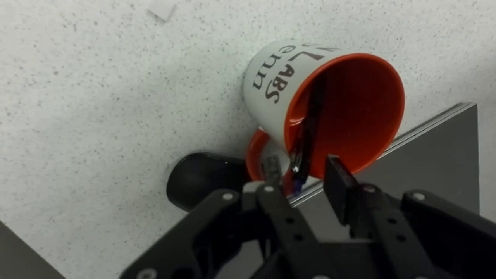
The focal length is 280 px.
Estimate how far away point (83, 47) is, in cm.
20.6
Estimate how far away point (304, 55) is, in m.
0.182
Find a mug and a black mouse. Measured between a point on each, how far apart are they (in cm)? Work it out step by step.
Mug: pixel (364, 101), depth ≈ 20.5 cm
Black mouse: pixel (205, 173), depth ≈ 25.0 cm
Difference in the image plane ≈ 13.4 cm
Depth difference = 25.0 - 20.5 = 4.5 cm
Distance = √(difference in the image plane² + depth difference²) = √(13.4² + 4.5²) = 14.1 cm
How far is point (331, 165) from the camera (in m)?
0.157
